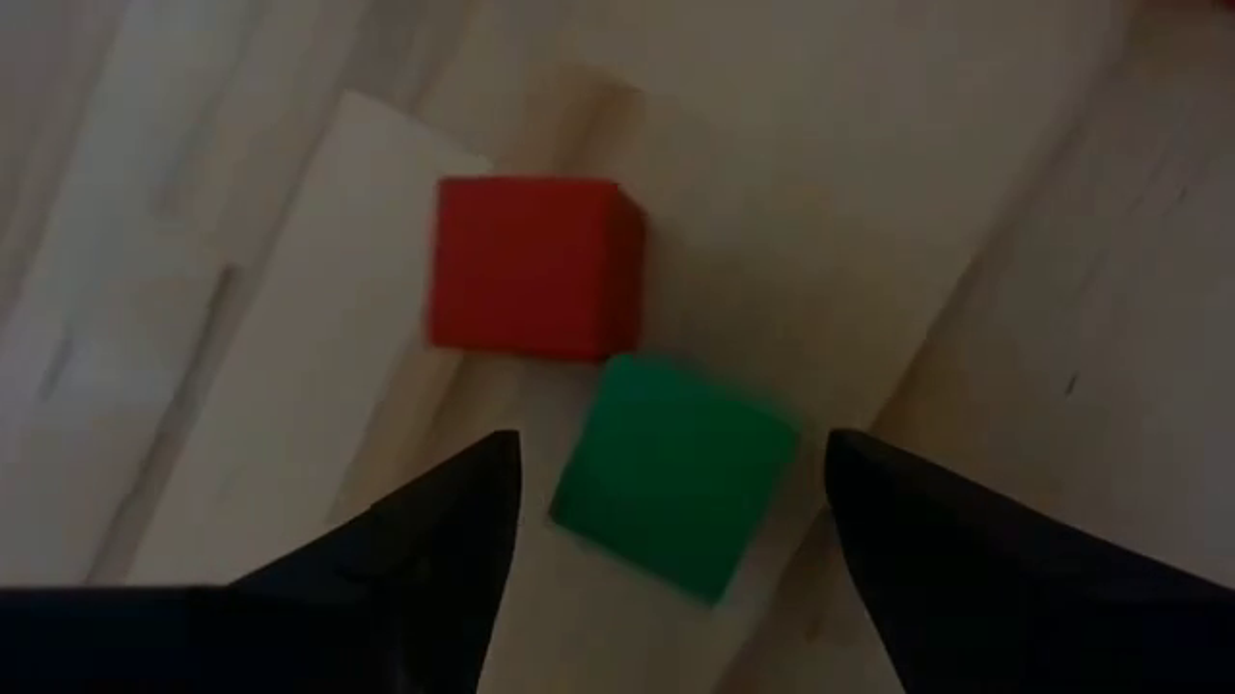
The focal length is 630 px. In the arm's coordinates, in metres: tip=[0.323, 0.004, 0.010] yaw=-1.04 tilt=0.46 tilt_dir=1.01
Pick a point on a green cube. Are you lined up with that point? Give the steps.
Green cube: at (674, 473)
Where the gripper would land: (680, 461)
Error right in the image ≈ 0.001 m
Error up in the image ≈ -0.001 m
Image right, in the arm's axes = (cos(yaw), sin(yaw)) = (cos(-1.04), sin(-1.04)) = (0.506, -0.862)
Image up, in the arm's axes = (-sin(yaw), cos(yaw)) = (0.862, 0.506)
Move = error right * image right + error up * image up = 0.001 * (0.506, -0.862) + (-0.001) * (0.862, 0.506) = (0.000, -0.001) m
Target = tip + move = (0.323, 0.004) + (0.000, -0.001) = (0.323, 0.003) m
Distance to move = sqrt(0.000^2 + (-0.001)^2) = 0.001 m
Lined up (within 0.02 m)? 0.001 < 0.02, so yes
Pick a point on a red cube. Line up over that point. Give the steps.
Red cube: at (533, 266)
Where the gripper would land: (680, 461)
Error right in the image ≈ -0.022 m
Error up in the image ≈ 0.032 m
Image right, in the arm's axes = (cos(yaw), sin(yaw)) = (cos(-1.04), sin(-1.04)) = (0.506, -0.862)
Image up, in the arm's axes = (-sin(yaw), cos(yaw)) = (0.862, 0.506)
Move = error right * image right + error up * image up = -0.022 * (0.506, -0.862) + 0.032 * (0.862, 0.506) = (0.016, 0.035) m
Target = tip + move = (0.323, 0.004) + (0.016, 0.035) = (0.339, 0.039) m
Distance to move = sqrt(0.016^2 + 0.035^2) = 0.038 m
Lined up to begin with (within 0.02 m)? 0.038 >= 0.02, so no
